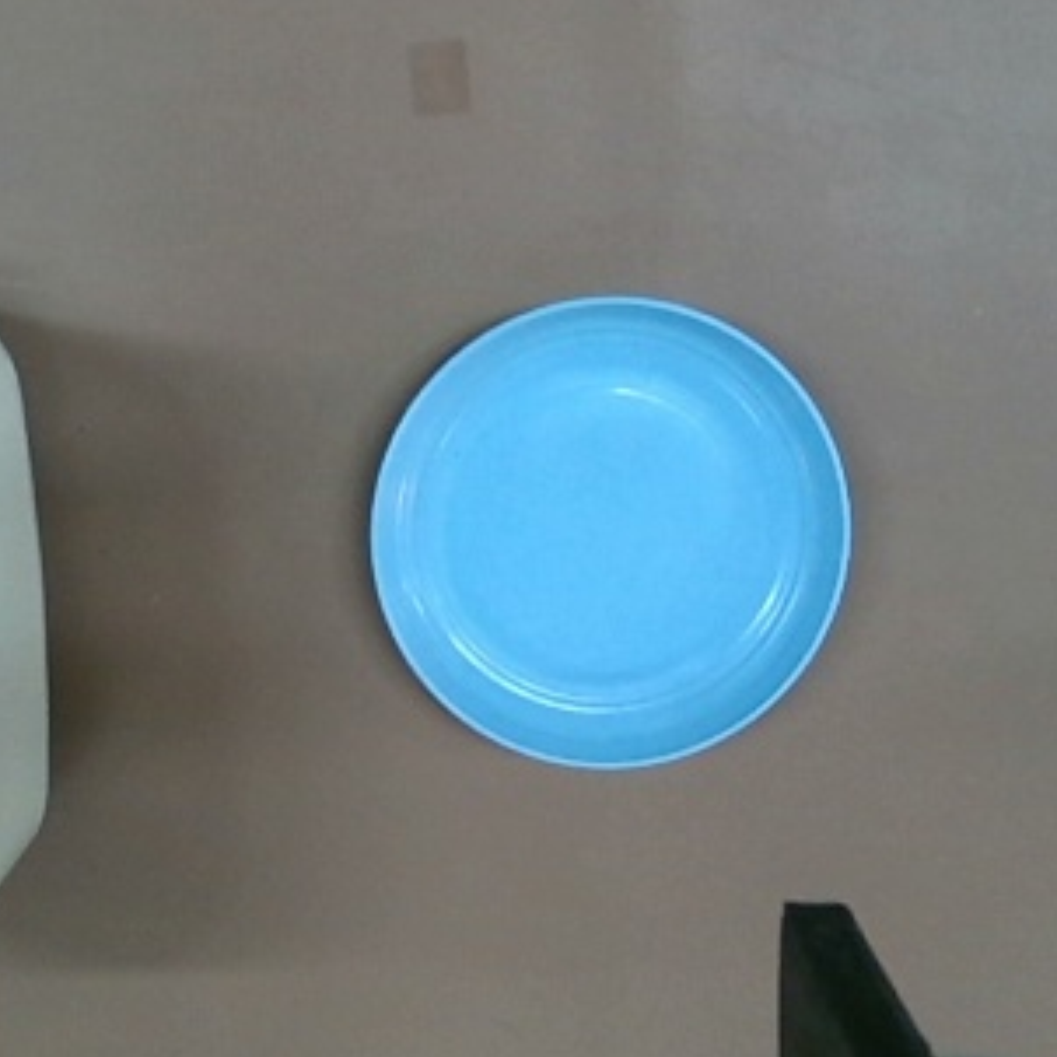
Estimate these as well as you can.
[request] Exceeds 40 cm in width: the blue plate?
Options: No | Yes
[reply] No
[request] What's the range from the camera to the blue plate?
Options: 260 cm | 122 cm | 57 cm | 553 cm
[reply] 57 cm
